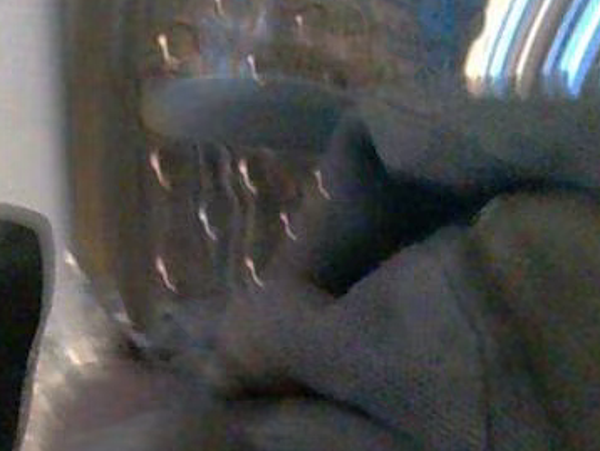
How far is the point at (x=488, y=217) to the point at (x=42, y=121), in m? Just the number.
0.205
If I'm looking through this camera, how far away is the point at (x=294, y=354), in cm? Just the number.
9.1
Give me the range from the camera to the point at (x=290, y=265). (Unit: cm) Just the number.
10.7
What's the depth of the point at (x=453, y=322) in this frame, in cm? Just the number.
8.3
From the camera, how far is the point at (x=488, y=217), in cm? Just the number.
8.9
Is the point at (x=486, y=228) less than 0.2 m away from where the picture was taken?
Yes.
